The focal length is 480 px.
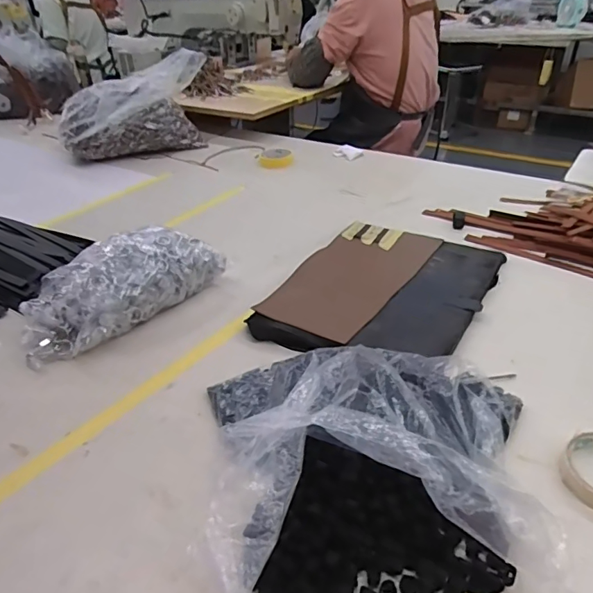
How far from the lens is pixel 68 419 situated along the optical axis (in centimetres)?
56.5

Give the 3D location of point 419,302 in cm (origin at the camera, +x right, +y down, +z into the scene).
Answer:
(17.4, 0.9, 68.6)

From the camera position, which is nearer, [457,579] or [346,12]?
[457,579]

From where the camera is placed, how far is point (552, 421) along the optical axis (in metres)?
0.519

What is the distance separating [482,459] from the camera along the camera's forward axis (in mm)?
432

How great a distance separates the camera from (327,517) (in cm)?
39.9

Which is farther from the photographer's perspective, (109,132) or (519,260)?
(109,132)

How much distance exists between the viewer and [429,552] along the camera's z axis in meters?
0.394

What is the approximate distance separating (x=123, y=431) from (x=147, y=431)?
0.088ft

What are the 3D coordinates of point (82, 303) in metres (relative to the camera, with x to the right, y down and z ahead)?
(-0.277, 0.009, 0.620)

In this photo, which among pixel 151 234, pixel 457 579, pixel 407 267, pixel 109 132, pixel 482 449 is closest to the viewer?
pixel 457 579

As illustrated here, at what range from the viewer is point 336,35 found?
1533 mm

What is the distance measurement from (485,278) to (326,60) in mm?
1144

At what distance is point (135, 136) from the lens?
1260mm

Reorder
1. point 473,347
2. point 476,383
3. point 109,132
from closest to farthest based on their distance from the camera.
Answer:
point 476,383, point 473,347, point 109,132

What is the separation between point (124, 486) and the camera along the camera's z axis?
18.31 inches

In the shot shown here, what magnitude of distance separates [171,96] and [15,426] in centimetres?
106.9

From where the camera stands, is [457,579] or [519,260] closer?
[457,579]

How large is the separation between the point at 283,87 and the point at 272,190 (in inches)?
30.04

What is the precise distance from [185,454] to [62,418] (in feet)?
0.581

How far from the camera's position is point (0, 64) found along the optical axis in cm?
156.5

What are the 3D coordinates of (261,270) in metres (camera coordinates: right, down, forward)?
(-0.058, -0.043, 0.807)

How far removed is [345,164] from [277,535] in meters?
1.000
